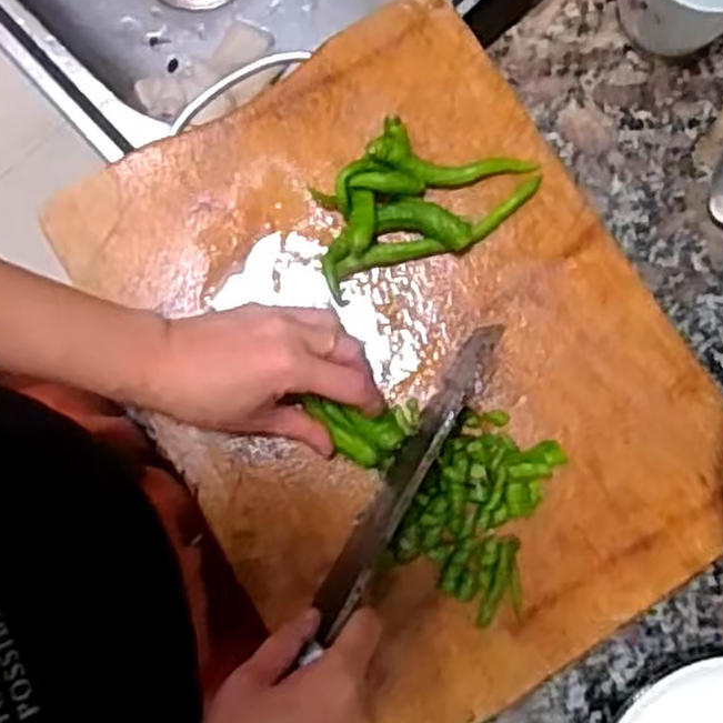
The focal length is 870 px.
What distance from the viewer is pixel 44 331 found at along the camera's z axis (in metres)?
0.427

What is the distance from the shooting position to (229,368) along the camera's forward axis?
1.494 ft

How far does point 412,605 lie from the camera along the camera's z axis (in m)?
0.519

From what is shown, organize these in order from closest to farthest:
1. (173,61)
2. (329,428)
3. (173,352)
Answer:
(173,352)
(329,428)
(173,61)

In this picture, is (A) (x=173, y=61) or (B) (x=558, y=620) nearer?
(B) (x=558, y=620)

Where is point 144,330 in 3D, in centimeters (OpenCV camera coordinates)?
(-11.2, -1.9, 46.0)

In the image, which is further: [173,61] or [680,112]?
[173,61]

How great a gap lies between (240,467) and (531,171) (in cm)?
24.9

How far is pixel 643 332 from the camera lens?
1.701 feet

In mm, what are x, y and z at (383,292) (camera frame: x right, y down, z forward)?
(14, -45, 528)

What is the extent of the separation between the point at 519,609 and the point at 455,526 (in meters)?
0.057

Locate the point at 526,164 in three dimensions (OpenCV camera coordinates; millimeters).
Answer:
(103, -124, 521)

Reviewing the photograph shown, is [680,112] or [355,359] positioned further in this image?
[680,112]

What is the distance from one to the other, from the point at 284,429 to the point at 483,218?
0.569 ft

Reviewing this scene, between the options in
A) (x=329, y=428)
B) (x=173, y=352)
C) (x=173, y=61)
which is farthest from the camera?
(x=173, y=61)

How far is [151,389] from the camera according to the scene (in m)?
0.453

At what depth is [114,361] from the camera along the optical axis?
44.3 cm

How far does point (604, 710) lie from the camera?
525 mm

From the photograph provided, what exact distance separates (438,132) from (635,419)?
211mm

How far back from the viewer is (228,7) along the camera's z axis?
0.749m

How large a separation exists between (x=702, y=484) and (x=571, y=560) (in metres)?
0.089

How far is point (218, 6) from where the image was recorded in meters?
0.752

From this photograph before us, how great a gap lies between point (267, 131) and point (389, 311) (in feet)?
0.452
